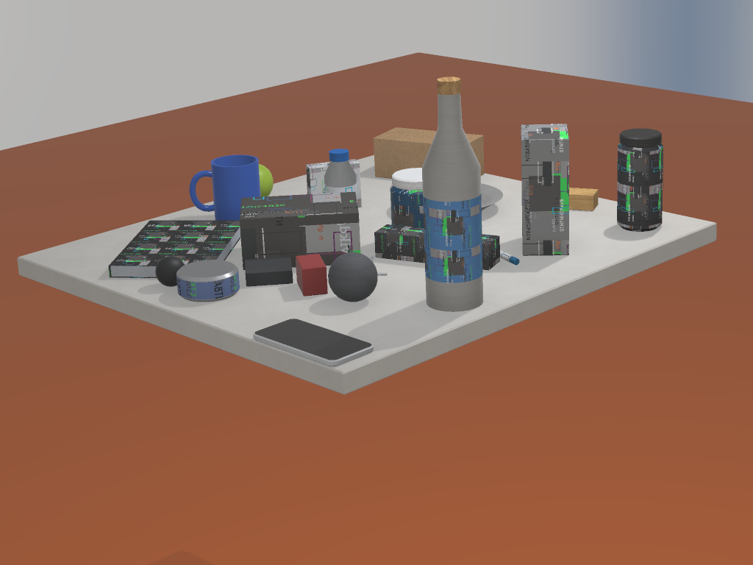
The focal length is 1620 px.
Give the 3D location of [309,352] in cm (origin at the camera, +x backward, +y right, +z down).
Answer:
(-198.6, -8.2, 8.5)

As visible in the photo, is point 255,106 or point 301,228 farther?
point 255,106

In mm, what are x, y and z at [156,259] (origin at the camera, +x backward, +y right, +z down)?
(-2327, -315, -33)

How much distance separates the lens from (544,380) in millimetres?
4319

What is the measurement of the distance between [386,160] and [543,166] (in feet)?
1.691

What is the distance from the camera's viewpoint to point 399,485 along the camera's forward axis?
3763mm

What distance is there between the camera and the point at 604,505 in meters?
3.623

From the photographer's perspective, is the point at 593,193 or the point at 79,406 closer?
the point at 593,193

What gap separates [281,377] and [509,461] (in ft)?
2.700

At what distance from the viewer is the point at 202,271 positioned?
221.3cm

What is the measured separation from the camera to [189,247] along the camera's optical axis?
7.787 feet

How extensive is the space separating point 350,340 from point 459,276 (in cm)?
18.5

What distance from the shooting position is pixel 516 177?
6.238 metres

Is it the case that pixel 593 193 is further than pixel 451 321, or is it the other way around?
pixel 593 193

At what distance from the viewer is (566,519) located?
3.567m

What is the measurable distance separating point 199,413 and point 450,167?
226.3cm

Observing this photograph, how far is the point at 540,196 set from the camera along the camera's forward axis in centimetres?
230.1
